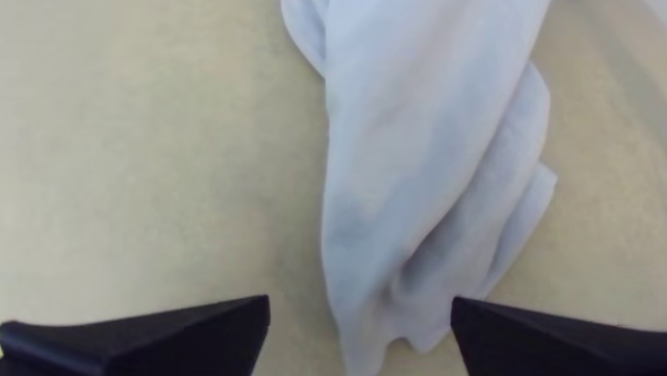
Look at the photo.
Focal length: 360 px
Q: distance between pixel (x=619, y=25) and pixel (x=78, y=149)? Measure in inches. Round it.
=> Somewhere around 20 in.
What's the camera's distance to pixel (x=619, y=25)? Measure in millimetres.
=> About 273 mm.
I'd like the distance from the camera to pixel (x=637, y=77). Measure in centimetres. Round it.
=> It's about 25 cm away.
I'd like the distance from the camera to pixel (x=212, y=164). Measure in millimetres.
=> It's roughly 171 mm from the lens.
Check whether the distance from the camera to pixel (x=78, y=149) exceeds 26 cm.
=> no
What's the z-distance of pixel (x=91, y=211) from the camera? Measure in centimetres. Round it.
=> Looks like 16 cm.
